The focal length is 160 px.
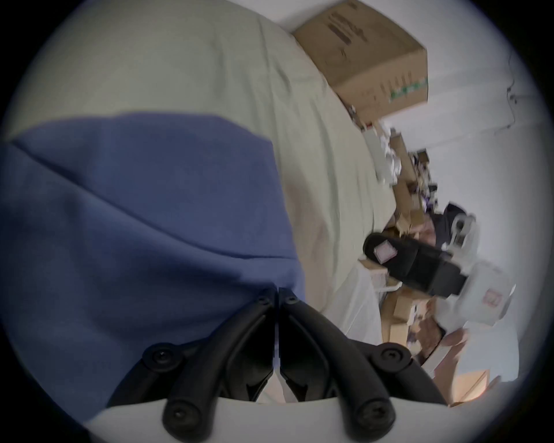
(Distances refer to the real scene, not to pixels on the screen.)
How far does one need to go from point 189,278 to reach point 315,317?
0.273ft

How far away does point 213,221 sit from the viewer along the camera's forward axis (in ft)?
0.373

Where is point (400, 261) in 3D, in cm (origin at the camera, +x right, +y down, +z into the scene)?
(12.4, 4.0, 13.2)

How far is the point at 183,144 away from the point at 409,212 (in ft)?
5.369

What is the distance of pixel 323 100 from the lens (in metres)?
0.362

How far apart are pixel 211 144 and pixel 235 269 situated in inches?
4.10

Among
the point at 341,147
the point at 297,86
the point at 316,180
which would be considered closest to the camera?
the point at 316,180

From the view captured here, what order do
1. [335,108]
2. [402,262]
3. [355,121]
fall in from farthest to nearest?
[355,121]
[335,108]
[402,262]

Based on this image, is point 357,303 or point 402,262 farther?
point 357,303

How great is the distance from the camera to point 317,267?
0.194 meters

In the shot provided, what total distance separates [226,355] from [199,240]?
78mm

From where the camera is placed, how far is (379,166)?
0.591 meters

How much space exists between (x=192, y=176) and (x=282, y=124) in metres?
0.155

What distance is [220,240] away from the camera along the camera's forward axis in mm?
113

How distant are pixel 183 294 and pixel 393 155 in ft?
2.894

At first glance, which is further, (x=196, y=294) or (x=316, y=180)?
(x=316, y=180)

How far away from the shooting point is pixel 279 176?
0.175 m

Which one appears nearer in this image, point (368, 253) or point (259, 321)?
point (259, 321)

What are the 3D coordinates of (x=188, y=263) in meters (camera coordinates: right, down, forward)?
(-0.059, 0.027, 0.097)

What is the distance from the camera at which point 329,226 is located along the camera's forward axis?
22.6 cm

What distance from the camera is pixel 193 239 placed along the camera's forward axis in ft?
0.337

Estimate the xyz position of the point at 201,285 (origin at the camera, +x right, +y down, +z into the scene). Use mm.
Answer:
(-53, 44, 101)

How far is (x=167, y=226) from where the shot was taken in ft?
0.306
